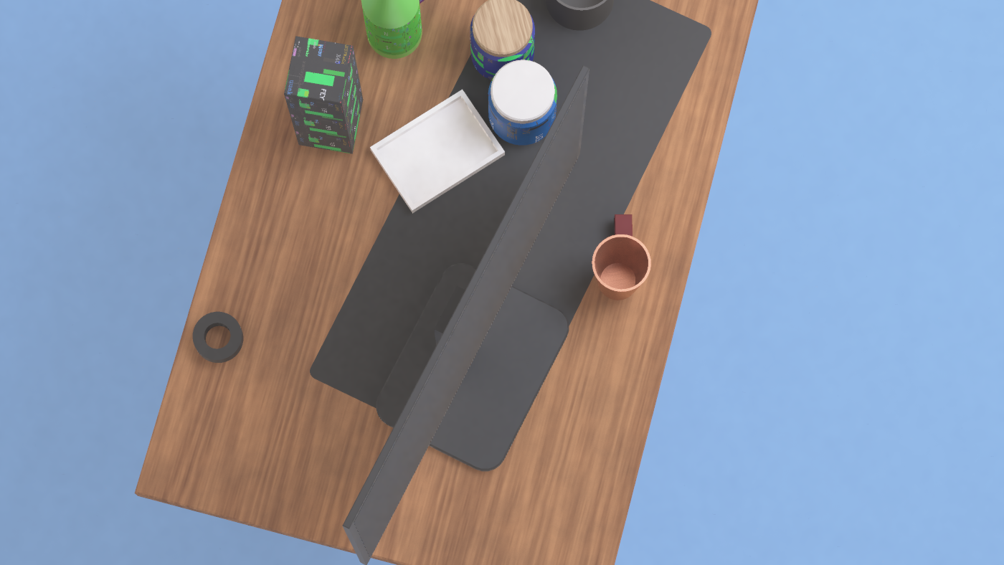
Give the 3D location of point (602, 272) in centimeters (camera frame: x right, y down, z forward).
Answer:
(12.3, -1.3, 306.4)

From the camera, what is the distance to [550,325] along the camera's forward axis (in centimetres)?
304.3

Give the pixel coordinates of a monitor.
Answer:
[474,347]

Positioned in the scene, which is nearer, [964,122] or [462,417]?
[462,417]

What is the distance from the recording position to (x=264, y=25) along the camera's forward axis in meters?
3.93

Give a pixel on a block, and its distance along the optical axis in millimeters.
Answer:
(623,224), 3050 millimeters

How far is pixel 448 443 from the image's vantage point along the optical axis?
118.55 inches

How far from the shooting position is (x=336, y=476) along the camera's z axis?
3.01m

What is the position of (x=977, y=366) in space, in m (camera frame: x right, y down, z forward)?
(0.722, 0.127, 3.809)

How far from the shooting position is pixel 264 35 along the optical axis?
3.92 m

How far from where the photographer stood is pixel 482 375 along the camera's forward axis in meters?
3.03

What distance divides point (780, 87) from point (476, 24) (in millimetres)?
999

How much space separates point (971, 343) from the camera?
381.7 centimetres

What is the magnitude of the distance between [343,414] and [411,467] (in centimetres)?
18.7

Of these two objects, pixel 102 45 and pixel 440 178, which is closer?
pixel 440 178

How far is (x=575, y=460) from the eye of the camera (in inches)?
118.77

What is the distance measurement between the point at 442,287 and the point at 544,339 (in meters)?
0.14

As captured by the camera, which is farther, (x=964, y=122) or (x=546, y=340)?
(x=964, y=122)

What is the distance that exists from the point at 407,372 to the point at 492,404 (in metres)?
0.11
